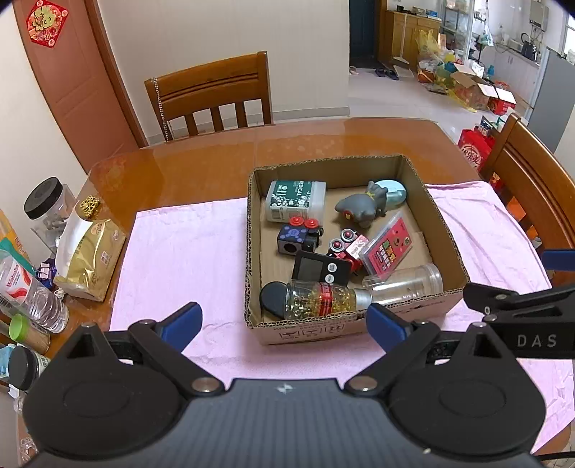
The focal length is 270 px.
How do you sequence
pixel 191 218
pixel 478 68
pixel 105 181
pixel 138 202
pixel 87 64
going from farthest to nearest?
pixel 478 68
pixel 87 64
pixel 105 181
pixel 138 202
pixel 191 218

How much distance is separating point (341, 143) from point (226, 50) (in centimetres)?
162.3

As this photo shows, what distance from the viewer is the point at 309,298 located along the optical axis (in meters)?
0.268

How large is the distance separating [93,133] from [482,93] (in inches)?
142.80

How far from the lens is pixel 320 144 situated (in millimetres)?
538

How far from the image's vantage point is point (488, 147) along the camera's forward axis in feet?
3.996

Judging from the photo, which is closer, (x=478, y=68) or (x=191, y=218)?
(x=191, y=218)

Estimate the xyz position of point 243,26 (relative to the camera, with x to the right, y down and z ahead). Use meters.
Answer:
(-0.282, -1.484, 1.395)

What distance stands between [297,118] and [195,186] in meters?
1.853

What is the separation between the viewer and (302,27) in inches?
56.49

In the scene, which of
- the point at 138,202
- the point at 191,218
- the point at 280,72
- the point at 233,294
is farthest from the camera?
the point at 280,72

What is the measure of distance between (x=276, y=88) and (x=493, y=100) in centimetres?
252.3

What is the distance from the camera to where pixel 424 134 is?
1.804 feet

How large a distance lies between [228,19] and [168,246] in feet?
5.892

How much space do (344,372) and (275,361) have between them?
0.082 metres

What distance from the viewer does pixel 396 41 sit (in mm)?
2531

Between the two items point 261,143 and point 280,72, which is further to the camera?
point 280,72

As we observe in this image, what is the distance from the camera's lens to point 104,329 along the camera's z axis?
327mm

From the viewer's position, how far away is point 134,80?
157.5 centimetres

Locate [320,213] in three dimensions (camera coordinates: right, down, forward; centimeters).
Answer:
(4.9, -3.9, 36.1)

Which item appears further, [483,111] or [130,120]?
[483,111]

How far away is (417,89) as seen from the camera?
245.7cm

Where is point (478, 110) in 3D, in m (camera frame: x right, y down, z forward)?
(2.212, -1.491, 2.173)
